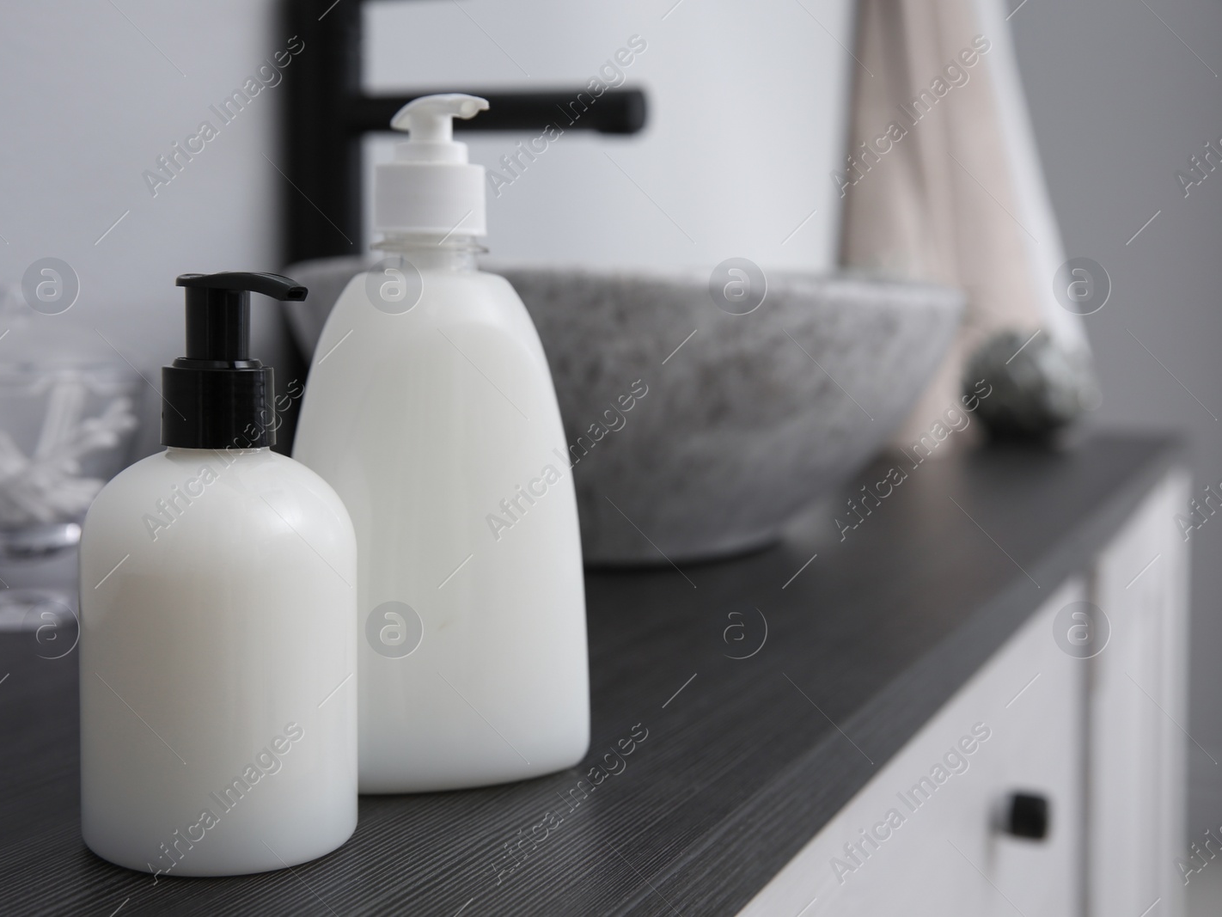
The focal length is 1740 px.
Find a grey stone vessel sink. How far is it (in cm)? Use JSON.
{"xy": [708, 396], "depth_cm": 88.9}
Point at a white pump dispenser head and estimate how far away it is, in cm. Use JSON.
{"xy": [432, 172], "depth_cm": 54.1}
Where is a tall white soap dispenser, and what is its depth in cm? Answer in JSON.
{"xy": [449, 491], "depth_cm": 55.1}
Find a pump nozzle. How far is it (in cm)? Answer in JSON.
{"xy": [222, 364], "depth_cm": 50.4}
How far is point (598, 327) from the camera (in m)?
0.858
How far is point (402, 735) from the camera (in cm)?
55.6
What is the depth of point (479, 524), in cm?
55.3
